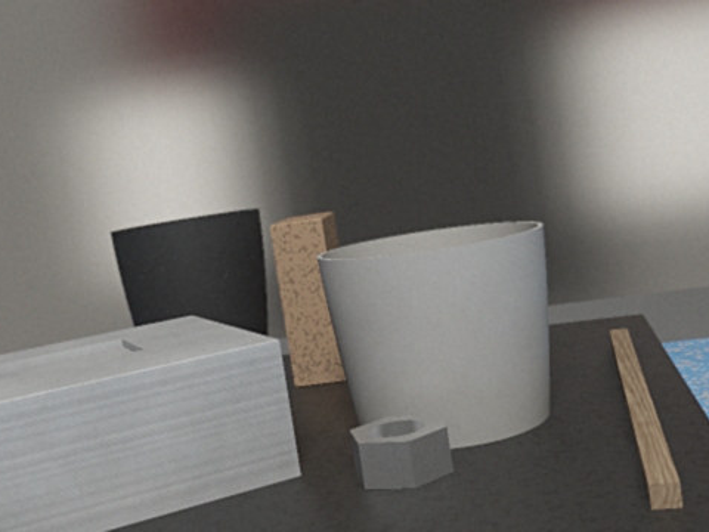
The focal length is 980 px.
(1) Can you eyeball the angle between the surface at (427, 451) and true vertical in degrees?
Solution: 0 deg
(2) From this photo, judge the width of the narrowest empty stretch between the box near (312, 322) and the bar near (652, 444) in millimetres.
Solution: 137 mm
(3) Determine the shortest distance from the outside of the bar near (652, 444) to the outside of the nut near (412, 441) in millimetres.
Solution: 63 mm
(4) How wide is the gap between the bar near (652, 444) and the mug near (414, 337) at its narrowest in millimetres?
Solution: 29 mm
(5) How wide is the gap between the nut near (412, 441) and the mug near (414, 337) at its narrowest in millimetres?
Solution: 9 mm
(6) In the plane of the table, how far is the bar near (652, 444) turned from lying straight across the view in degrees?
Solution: 78 deg
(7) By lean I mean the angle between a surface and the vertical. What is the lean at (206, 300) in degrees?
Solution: 6 deg
